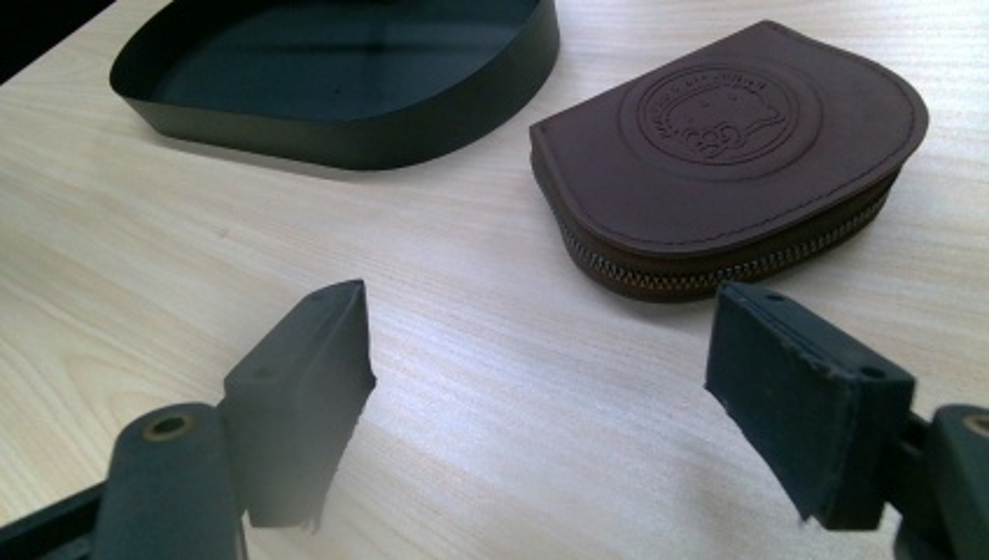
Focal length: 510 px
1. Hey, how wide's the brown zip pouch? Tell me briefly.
About 4.3 inches, judging by the image.
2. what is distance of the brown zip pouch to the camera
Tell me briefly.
5.8 inches or so.
